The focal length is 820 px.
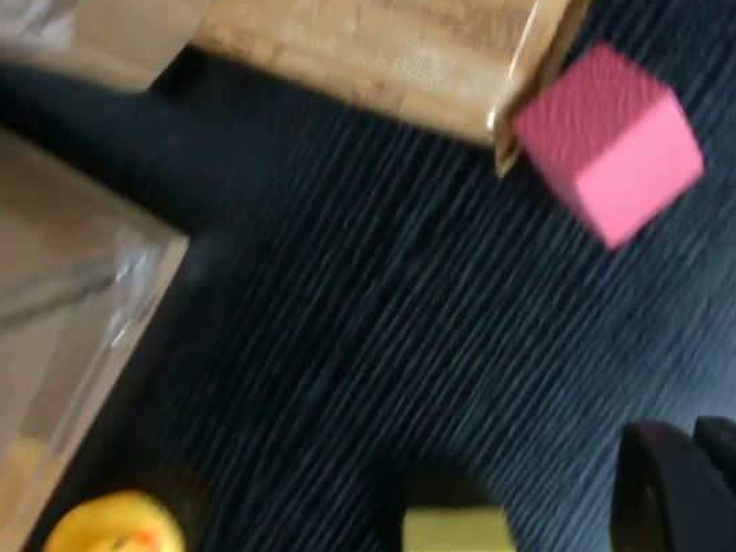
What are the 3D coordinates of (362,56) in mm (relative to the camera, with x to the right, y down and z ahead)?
(-2, -67, 249)

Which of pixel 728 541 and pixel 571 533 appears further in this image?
pixel 571 533

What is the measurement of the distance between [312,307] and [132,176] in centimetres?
7.6

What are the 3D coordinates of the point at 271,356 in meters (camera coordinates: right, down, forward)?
(-0.033, 0.028, 0.284)

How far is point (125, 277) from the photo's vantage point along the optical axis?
0.24 metres

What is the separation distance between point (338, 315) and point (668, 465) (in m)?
0.19

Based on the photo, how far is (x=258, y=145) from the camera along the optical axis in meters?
0.28

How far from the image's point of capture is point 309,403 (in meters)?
0.28

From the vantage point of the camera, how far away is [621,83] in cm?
22.9

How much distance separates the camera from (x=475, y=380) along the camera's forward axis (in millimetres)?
280

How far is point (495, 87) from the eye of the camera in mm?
247

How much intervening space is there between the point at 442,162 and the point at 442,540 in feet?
0.41

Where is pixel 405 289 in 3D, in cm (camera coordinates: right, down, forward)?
(1.3, 0.5, 27.7)

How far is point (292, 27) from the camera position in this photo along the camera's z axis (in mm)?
250

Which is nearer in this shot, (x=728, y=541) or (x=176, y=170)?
(x=728, y=541)

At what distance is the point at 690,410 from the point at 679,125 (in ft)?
0.34

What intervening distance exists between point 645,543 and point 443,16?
183 millimetres

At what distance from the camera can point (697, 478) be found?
9.3 centimetres

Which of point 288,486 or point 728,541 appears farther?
point 288,486

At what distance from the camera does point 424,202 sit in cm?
27.4

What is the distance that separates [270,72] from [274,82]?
0.01m
